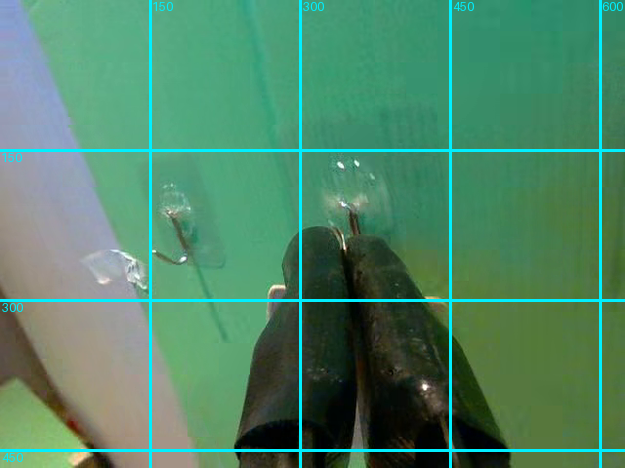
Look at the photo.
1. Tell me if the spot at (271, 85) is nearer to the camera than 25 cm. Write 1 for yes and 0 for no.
1
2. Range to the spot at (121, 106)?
19.5 cm
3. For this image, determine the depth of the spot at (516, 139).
9.1 cm
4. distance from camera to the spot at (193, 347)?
25.1 cm
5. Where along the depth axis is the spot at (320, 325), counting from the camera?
6.3 cm
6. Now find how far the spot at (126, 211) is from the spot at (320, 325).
21.0 cm
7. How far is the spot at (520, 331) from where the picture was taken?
11.1 cm
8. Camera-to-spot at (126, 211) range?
23.8 cm
